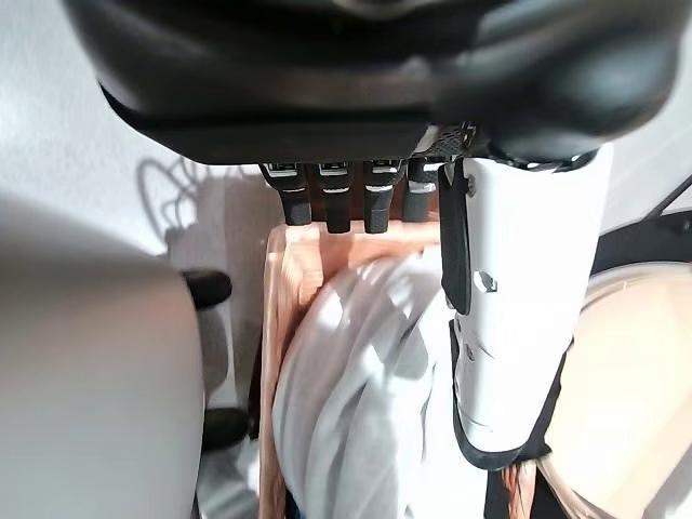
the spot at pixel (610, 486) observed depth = 307 millimetres
